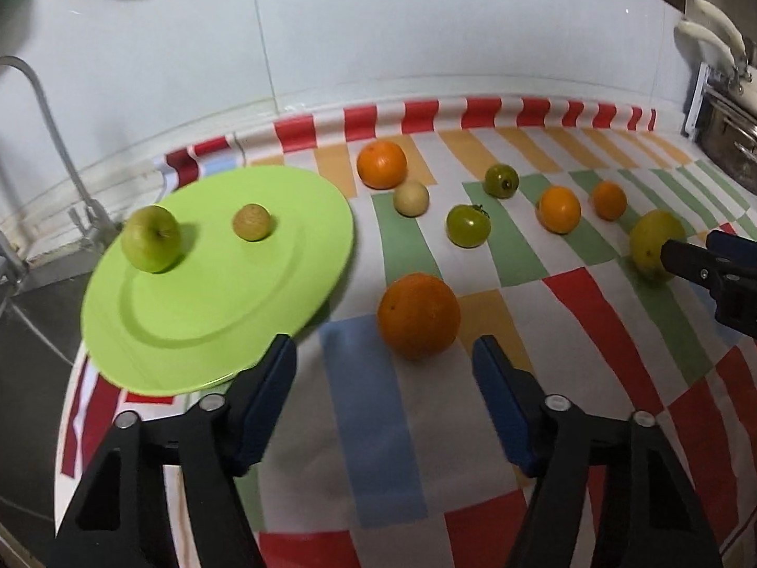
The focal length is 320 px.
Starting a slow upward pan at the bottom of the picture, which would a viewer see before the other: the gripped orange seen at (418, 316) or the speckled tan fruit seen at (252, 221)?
the gripped orange

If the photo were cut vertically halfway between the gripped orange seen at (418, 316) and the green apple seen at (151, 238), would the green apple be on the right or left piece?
left

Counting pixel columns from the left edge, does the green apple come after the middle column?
no

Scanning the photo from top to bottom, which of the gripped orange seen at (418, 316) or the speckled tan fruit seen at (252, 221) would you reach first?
the speckled tan fruit

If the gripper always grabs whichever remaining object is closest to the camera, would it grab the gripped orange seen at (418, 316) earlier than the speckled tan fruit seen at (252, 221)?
yes

